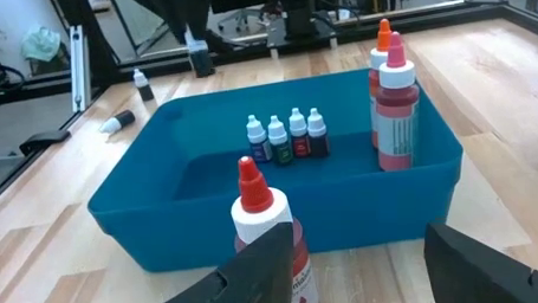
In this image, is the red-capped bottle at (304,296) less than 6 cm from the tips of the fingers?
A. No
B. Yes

A

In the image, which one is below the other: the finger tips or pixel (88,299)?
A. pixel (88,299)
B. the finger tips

A

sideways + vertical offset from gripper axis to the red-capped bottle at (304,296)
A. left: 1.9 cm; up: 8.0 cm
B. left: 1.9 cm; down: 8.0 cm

B

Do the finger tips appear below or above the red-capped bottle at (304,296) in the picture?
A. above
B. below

A

